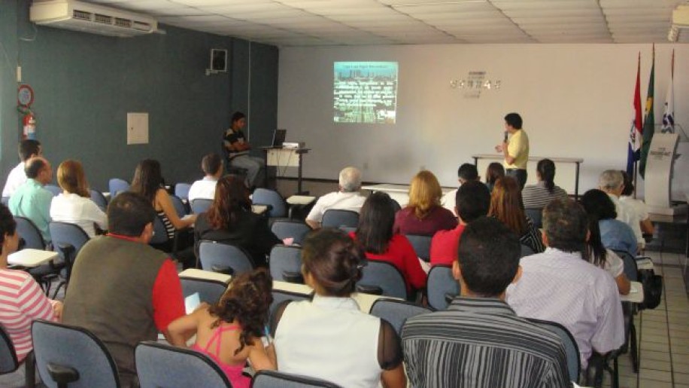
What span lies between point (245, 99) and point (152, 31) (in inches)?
138

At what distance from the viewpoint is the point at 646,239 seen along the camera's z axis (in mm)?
5895

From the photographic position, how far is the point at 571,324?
111 inches

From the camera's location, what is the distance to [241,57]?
39.0 feet

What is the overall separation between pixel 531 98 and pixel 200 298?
31.3 ft

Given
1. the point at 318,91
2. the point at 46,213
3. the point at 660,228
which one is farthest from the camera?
the point at 318,91

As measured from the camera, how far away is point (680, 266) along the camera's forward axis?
24.6ft

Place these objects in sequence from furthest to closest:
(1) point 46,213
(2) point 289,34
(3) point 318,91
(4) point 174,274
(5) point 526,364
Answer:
(3) point 318,91, (2) point 289,34, (1) point 46,213, (4) point 174,274, (5) point 526,364

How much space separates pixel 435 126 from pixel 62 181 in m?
8.23

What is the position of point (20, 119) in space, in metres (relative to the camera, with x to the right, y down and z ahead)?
(-3.72, -0.85, 7.65)

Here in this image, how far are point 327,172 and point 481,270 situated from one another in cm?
1138

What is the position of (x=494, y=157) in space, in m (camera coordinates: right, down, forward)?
(2.55, -0.63, 11.30)

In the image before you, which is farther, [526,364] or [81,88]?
[81,88]

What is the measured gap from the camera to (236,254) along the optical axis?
394cm

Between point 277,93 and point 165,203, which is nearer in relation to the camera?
point 165,203

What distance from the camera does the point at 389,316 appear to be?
2.62 meters

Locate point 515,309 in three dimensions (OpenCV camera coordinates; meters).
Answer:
(0.74, 0.50, 2.89)

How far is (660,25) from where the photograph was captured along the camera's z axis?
8695mm

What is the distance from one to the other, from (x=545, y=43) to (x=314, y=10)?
480 centimetres

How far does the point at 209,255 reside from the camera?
4.06m

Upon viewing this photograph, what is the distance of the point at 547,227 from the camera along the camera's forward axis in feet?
9.60

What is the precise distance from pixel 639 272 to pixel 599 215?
17.4 inches

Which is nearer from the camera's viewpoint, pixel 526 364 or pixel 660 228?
pixel 526 364
